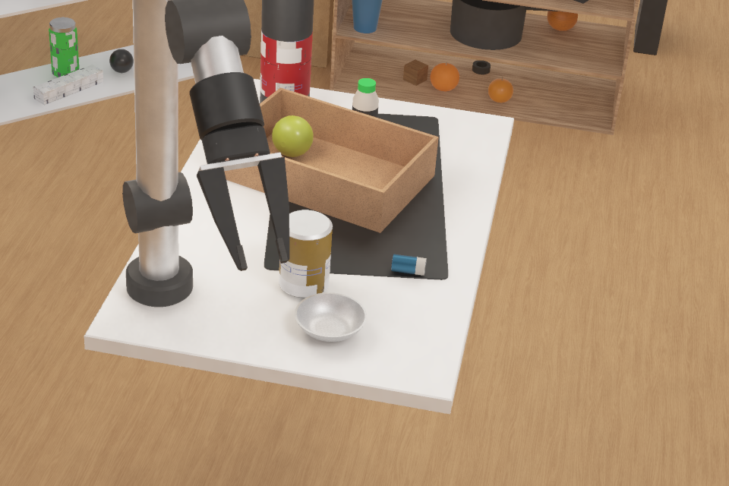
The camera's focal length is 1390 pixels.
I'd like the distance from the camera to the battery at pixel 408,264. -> around 6.8 ft
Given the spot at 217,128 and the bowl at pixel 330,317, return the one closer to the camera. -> the spot at 217,128
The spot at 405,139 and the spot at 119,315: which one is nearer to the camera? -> the spot at 119,315
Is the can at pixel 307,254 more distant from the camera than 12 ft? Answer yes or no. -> no
